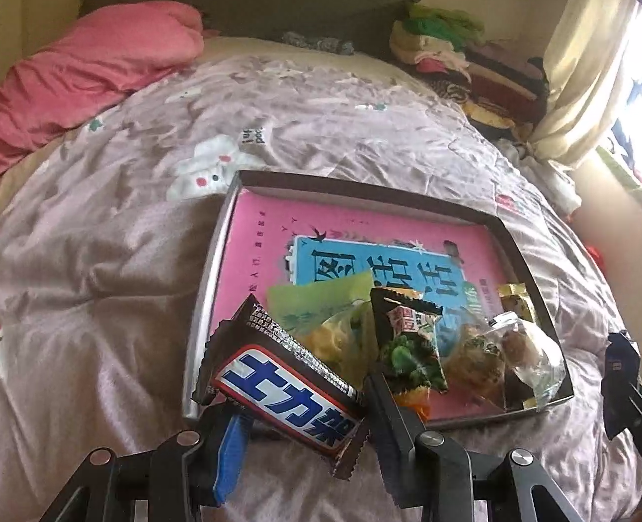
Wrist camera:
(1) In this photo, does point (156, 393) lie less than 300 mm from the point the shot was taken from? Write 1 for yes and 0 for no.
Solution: 1
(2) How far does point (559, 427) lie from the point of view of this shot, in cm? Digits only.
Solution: 18.2
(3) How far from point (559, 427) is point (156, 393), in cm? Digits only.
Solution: 32.3
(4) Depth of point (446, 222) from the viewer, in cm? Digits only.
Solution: 32.9
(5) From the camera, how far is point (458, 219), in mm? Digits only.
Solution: 328
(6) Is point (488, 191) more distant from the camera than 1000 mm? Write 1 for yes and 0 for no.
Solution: 0
